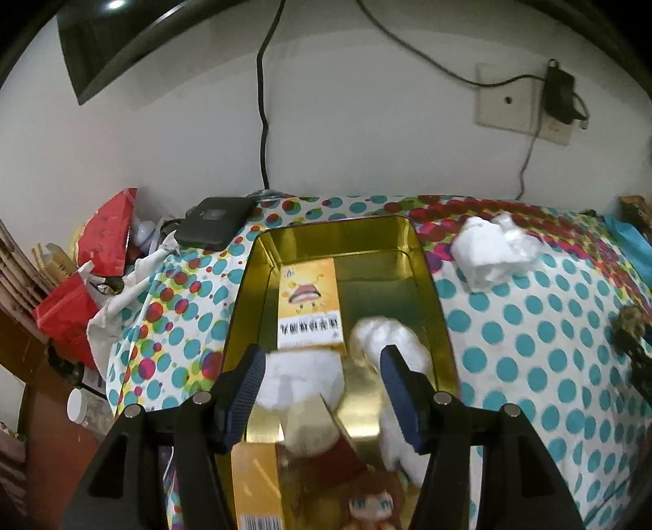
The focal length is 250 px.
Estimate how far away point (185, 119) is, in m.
0.28
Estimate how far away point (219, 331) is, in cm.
23.6
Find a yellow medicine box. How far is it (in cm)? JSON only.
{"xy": [310, 305], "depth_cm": 20.3}
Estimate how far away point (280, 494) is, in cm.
10.0
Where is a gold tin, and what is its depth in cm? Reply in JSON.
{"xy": [432, 293], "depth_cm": 17.4}
